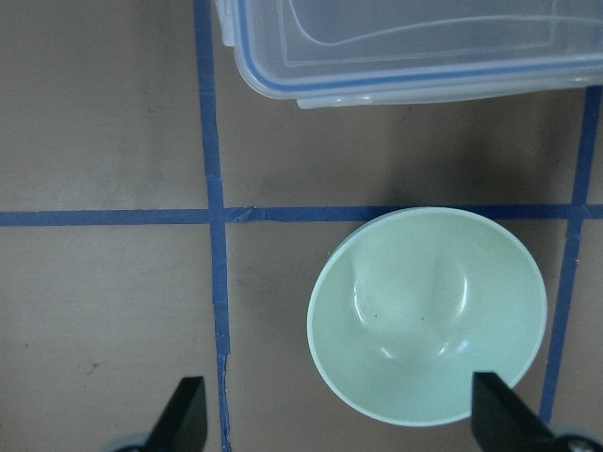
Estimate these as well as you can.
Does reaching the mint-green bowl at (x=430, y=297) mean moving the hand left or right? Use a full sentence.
Relative to my fingers, the mint-green bowl at (x=430, y=297) is on my right.

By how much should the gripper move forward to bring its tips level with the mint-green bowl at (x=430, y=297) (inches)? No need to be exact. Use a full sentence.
Moving straight along its axis, the tool tip reaches the level of the mint-green bowl at (x=430, y=297) after 5 in.

